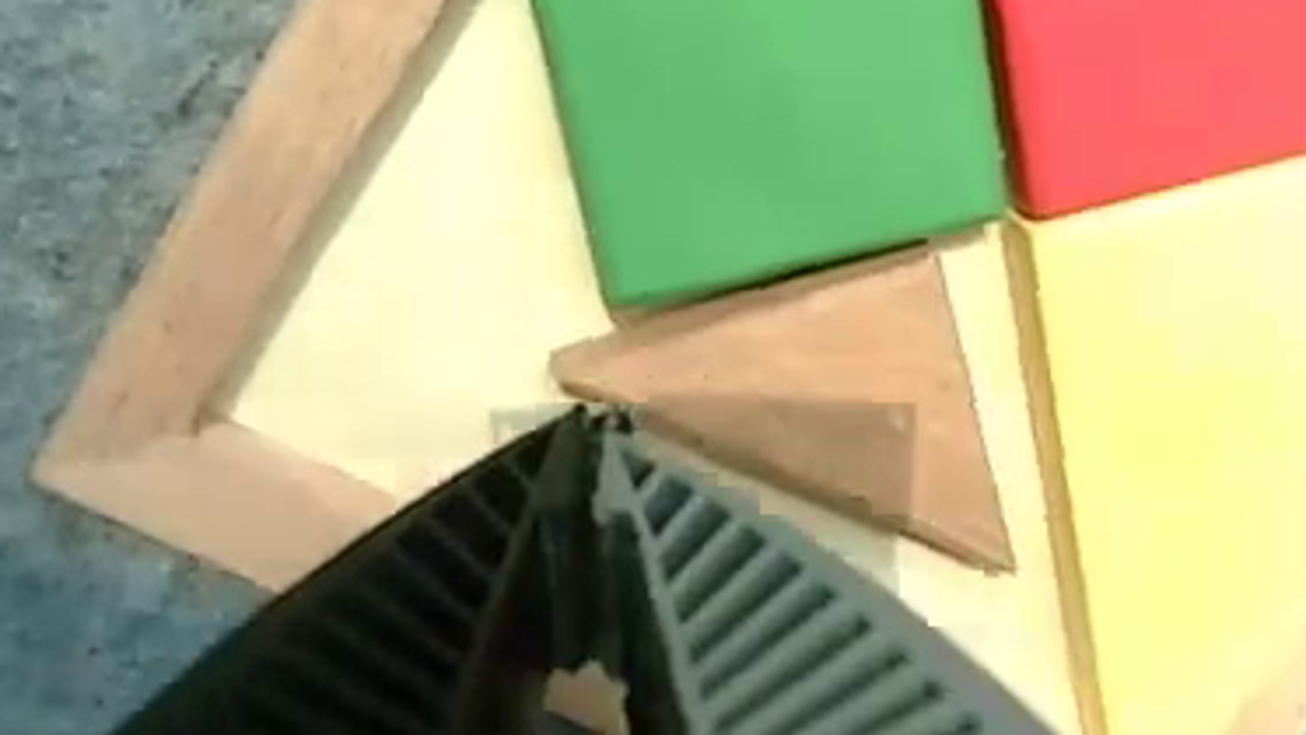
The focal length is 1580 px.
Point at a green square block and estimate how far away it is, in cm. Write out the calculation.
Pixel: (761, 26)
Edges: (562, 113), (982, 18)
Apparent size = √((982 − 562)² + (113 − 18)²) = 431 px
Actual size ≈ 3.5 cm
Distance from the camera = focal length × actual size ÷ apparent size = 1580 × 3.5 ÷ 431 = 12.8 cm
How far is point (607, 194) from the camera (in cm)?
13.0
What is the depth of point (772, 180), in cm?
13.1
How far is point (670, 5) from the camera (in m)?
0.13
